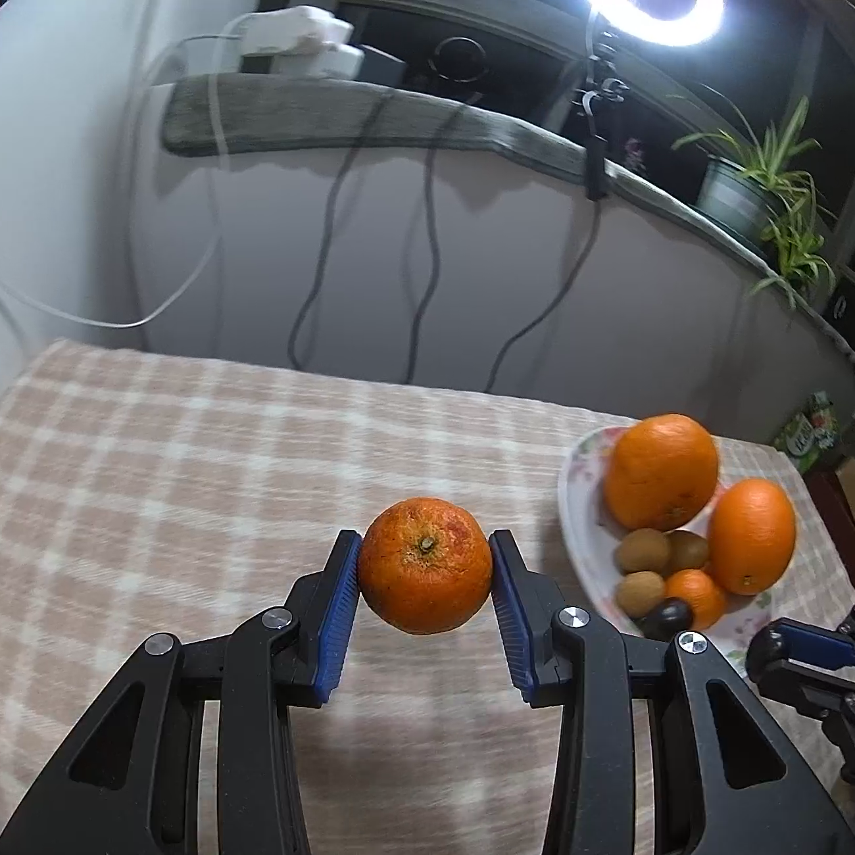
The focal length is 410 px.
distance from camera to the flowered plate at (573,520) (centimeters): 19.0
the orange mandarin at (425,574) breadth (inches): 1.4
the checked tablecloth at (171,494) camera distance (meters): 0.169
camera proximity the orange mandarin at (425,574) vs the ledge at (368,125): orange mandarin
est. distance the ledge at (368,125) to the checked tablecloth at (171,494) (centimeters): 32.5
